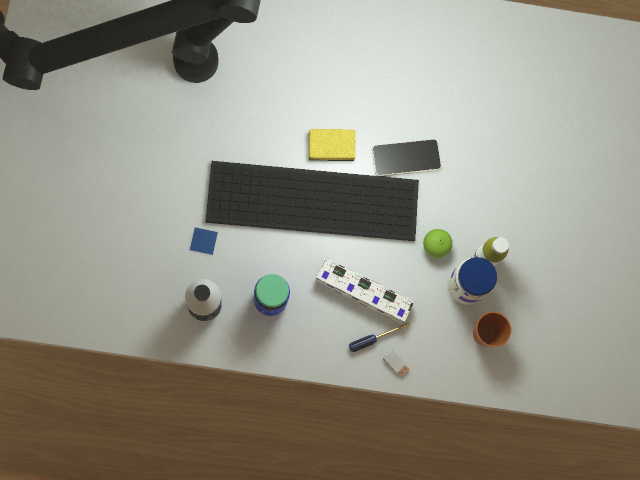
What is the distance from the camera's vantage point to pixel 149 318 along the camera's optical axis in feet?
7.200

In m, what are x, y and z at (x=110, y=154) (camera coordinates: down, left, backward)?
(-0.177, 0.434, -2.257)

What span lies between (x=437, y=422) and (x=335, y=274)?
32.52 inches

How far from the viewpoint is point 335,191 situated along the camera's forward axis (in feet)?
7.411

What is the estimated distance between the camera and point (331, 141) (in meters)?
2.272

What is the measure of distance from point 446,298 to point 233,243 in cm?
45.3

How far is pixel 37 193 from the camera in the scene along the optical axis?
2229mm

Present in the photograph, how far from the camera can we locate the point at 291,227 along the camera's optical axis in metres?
2.240

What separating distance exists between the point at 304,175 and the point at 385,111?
0.229 m

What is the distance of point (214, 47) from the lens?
7.498 ft

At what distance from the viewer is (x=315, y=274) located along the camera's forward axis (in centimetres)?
223.8

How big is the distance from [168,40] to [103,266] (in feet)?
1.652

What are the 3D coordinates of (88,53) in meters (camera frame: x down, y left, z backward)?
(-0.345, 0.429, -2.019)

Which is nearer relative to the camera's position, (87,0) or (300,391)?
(87,0)

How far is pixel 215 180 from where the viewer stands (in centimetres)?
224.5

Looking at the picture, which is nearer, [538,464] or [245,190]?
[245,190]
